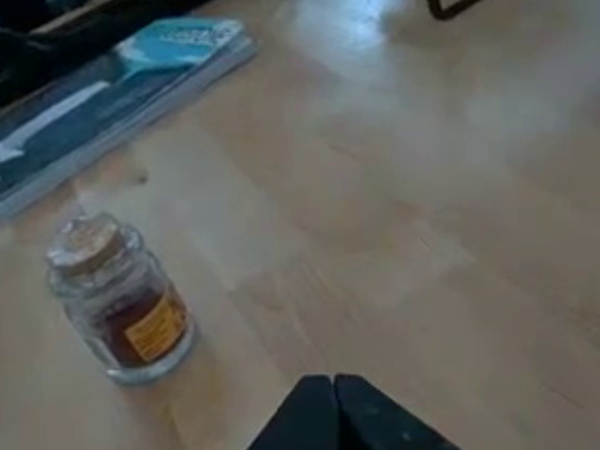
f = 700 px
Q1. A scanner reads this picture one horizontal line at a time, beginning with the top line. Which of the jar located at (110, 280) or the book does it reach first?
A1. the book

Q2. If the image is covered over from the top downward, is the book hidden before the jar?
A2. yes

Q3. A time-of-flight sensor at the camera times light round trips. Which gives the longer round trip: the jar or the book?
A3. the book

